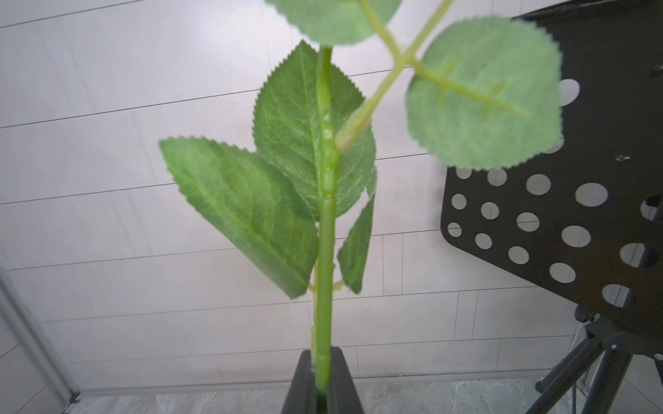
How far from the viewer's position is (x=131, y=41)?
1.170 ft

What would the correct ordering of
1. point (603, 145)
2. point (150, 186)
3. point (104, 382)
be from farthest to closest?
point (104, 382)
point (150, 186)
point (603, 145)

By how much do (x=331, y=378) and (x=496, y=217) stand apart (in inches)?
13.71

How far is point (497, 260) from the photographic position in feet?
1.152

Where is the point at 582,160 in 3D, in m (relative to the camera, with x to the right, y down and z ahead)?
(0.248, -0.043, 0.257)

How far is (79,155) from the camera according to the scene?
410 mm

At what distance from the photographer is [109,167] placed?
1.369 ft

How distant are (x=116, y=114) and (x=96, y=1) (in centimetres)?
14.1

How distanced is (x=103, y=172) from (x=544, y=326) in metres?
0.883

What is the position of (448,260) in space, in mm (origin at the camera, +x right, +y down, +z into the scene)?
(218, 95, 475)

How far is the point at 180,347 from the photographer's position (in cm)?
55.0

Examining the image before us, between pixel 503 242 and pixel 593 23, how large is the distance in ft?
0.731

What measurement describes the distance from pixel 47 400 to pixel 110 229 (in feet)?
1.486

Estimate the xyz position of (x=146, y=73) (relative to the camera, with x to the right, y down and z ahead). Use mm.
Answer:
(-283, -190, 371)

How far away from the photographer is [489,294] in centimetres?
49.6

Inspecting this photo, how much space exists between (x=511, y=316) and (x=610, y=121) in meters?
0.407

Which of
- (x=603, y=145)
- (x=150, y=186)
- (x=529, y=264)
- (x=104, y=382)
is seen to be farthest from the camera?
(x=104, y=382)

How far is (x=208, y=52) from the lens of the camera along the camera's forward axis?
1.189 ft

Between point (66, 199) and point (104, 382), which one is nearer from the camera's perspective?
point (66, 199)

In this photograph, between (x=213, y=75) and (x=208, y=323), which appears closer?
(x=213, y=75)

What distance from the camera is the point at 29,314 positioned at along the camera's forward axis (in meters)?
0.518

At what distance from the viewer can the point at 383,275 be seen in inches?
19.13

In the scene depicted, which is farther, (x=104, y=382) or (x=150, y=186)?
(x=104, y=382)
